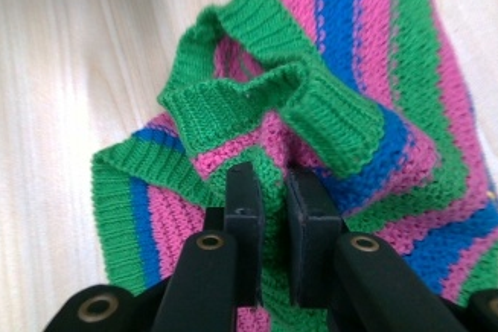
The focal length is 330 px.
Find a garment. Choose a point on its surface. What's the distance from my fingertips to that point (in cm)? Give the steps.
Where the fingertips would meet: pixel (260, 183), depth ≈ 11.2 cm
Garment: pixel (316, 84), depth ≈ 7.7 cm
Forward = object depth - fingertip depth = 7.7 - 11.2 = -3.5 cm
Right of the fingertips ≈ 1.0 cm
Down from the fingertips ≈ -2.5 cm
Distance = √(forward² + right² + down²) = √((-3.5)² + 1.0² + (-2.5)²) = 4.4 cm
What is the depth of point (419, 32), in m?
0.112
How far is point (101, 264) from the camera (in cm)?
14.2
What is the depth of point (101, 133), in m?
0.160
